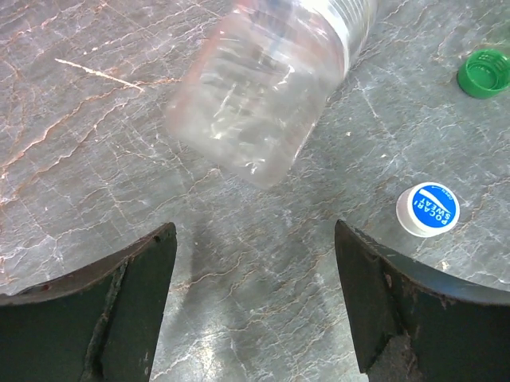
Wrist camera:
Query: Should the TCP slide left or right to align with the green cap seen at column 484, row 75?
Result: Easy: right.
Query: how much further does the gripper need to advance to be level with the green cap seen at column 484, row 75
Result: 11.1 centimeters more.
